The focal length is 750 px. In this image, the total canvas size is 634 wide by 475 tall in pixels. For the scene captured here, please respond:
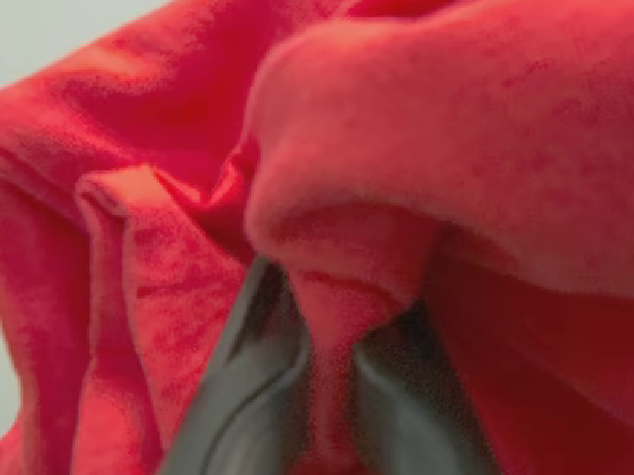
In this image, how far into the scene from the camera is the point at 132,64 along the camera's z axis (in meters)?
0.094

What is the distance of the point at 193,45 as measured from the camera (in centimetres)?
9.5

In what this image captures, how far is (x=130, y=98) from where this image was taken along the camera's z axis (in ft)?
0.309

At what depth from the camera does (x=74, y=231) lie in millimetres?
99

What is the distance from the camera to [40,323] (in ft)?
0.334

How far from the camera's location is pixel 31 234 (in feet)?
0.321

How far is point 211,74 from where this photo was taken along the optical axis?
0.315 feet
